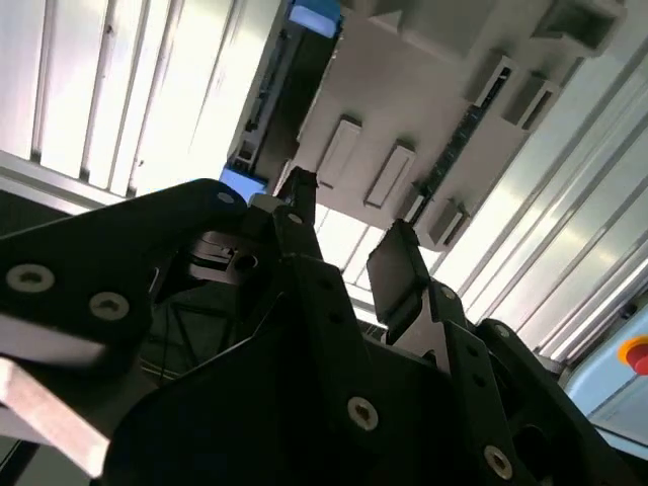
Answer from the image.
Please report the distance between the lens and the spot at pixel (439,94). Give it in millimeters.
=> 298 mm
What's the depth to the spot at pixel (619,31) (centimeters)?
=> 28.5 cm
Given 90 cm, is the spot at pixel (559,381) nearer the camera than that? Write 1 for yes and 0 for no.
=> 1
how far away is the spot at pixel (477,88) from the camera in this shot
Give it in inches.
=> 11.3 in
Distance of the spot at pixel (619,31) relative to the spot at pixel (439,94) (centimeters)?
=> 13.2 cm
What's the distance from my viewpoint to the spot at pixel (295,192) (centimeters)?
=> 13.4 cm
